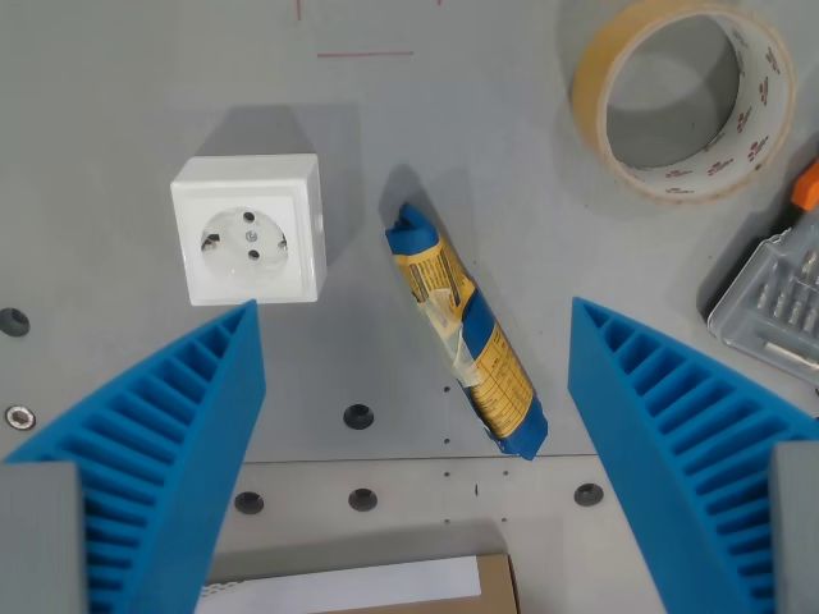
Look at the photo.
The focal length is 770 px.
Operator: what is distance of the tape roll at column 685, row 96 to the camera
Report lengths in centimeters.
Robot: about 38 centimeters
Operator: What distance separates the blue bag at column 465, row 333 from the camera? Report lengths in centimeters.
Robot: about 40 centimeters
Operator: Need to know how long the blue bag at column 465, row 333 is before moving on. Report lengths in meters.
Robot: about 0.15 meters
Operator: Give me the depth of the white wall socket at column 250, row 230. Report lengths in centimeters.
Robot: about 37 centimeters
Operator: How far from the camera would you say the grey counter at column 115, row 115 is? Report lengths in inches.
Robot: about 15 inches
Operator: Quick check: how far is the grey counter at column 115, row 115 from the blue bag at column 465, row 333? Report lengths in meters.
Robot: about 0.20 meters
